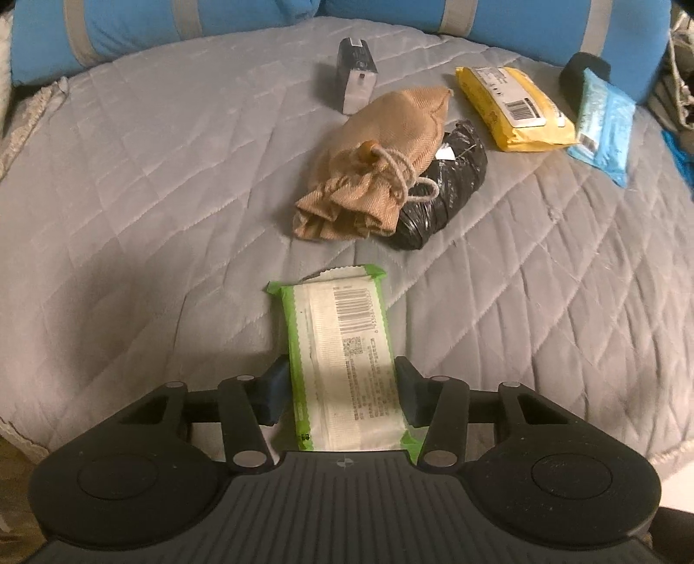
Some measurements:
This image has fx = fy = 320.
From the camera's point of view, is the green-and-white wipes pack at (342, 360) more than 30 cm away? Reply YES or NO. NO
Need depth of the tan drawstring pouch at (382, 160) from the camera. 14.8 cm
Compute the depth of the surface at (109, 361) in camera coordinates. 16.2 cm
Out of the surface at (532, 122) and the surface at (281, 379), which is closer in? the surface at (281, 379)
Looking at this photo, what's the depth of the surface at (337, 29)? 32.6 cm
Is the surface at (140, 58) set back farther from the camera than the surface at (194, 281)? Reply YES or NO. YES
how far is it the green-and-white wipes pack at (342, 360) to the surface at (194, 281) 10.9 cm
